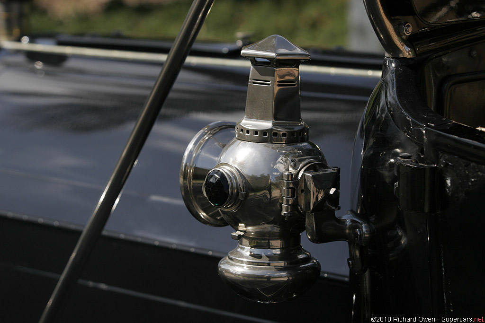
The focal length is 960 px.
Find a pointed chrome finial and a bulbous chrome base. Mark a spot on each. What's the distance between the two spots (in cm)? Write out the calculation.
Pointed chrome finial: pixel (273, 93), depth ~ 106.1 cm
Bulbous chrome base: pixel (269, 272), depth ~ 106.1 cm
Offset across the image ~ 19.8 cm
Depth offset = 106.1 - 106.1 = 0.0 cm
Total distance = sqrt(offset across the image**2 + depth offset**2) = sqrt(19.8**2 + 0.0**2) = 19.8 cm
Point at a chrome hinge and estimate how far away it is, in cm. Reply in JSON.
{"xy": [289, 194], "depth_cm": 103.0}
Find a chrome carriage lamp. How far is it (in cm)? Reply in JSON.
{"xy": [267, 182], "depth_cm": 104.0}
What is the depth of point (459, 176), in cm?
96.2
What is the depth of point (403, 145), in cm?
102.0
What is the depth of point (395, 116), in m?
1.048
